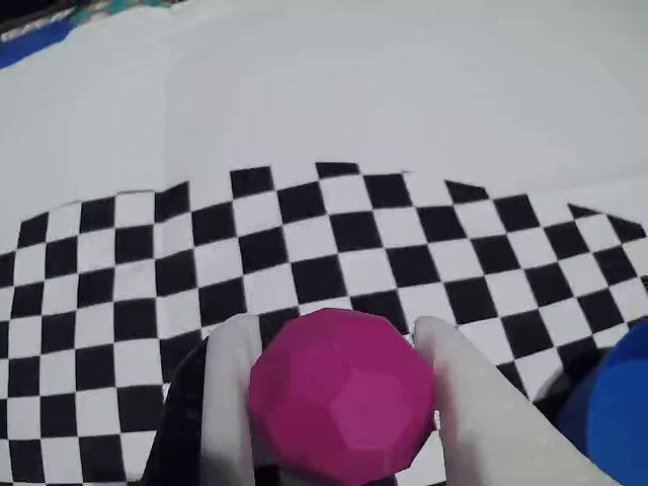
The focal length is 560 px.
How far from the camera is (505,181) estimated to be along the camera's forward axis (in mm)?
268

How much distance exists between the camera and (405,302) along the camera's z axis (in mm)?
221

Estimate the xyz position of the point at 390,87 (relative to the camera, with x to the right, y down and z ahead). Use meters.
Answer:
(0.015, -0.085, 0.303)

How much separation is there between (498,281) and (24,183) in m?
0.254

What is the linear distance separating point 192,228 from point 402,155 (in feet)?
0.352

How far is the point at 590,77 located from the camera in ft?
1.083

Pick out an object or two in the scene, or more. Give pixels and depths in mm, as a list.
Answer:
- box (614, 406): 199 mm
- ball (343, 395): 83 mm

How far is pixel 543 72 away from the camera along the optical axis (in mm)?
327

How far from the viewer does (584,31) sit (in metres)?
0.368

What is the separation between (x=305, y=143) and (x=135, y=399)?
14.8cm

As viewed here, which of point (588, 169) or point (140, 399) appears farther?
point (588, 169)

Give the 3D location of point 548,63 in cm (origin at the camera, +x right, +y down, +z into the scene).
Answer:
(12.2, -11.7, 33.4)

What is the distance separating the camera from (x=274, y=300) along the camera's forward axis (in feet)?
0.712

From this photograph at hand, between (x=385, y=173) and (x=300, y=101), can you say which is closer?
(x=385, y=173)

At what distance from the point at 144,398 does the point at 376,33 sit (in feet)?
0.851

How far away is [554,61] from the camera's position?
33.7 cm

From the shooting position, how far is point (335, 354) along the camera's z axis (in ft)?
0.290

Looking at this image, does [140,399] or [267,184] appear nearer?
[140,399]
